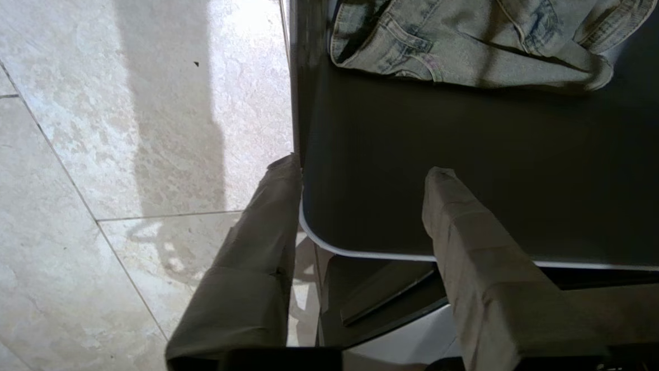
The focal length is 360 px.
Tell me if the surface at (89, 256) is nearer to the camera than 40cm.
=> No
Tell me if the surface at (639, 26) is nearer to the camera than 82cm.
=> Yes
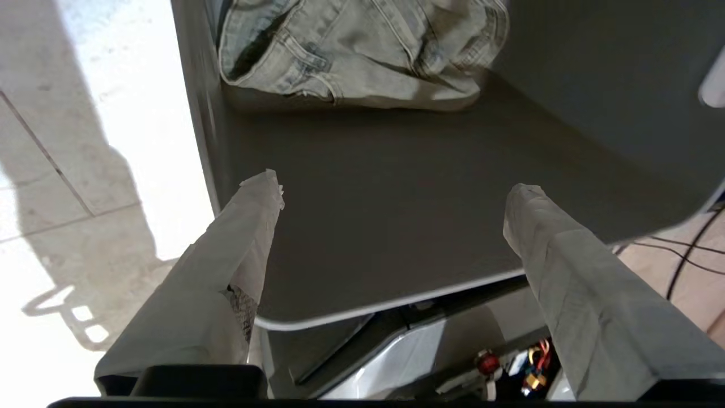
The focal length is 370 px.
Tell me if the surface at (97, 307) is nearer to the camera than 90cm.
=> Yes
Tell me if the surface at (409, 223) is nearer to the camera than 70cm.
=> Yes
